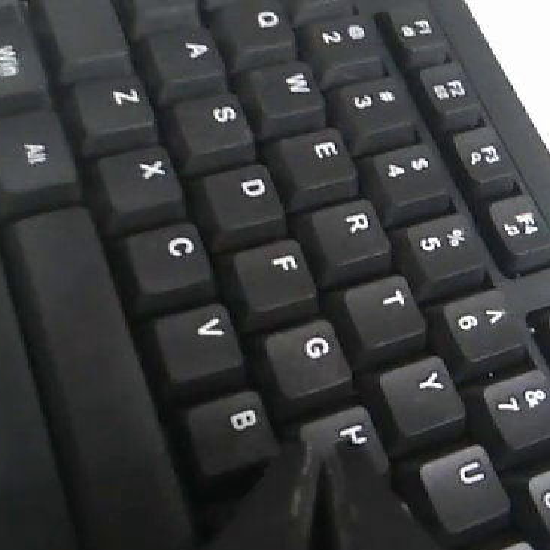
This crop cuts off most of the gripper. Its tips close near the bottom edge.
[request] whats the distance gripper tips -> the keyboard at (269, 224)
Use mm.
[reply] Looks like 65 mm.
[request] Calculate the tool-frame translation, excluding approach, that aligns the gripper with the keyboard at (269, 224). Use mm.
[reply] Go 10 mm to the left and 40 mm up.
